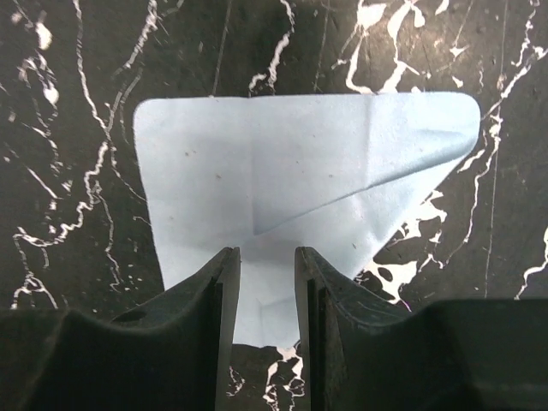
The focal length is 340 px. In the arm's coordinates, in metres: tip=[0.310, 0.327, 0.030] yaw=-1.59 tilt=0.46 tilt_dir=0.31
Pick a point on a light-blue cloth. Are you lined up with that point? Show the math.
Light-blue cloth: pixel (267, 175)
Spot straight below the gripper: (260, 233)
Error right in the image ~ 0.003 m
Error up in the image ~ 0.029 m
Image right, in the arm's axes = (cos(yaw), sin(yaw)) = (cos(-1.59), sin(-1.59)) = (-0.019, -1.000)
Image up, in the arm's axes = (-sin(yaw), cos(yaw)) = (1.000, -0.019)
Move = error right * image right + error up * image up = 0.003 * (-0.019, -1.000) + 0.029 * (1.000, -0.019) = (0.029, -0.004) m
New position = tip + move = (0.310, 0.327) + (0.029, -0.004) = (0.339, 0.323) m
Length of the move = sqrt(0.029**2 + (-0.004)**2) = 0.029 m
Lined up (within 0.02 m)? 0.029 >= 0.02, so no
